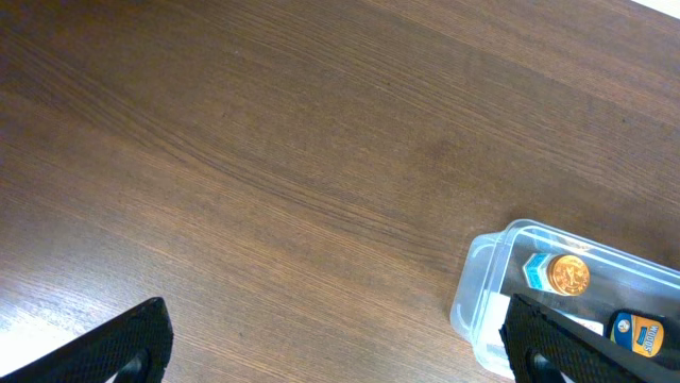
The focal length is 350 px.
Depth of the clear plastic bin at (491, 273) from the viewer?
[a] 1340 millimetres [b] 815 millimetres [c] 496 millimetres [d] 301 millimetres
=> d
